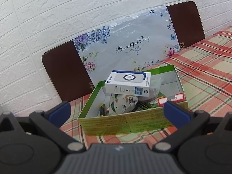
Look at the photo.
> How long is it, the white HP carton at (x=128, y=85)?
11.7 centimeters
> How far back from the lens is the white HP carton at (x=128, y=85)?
36.7 centimeters
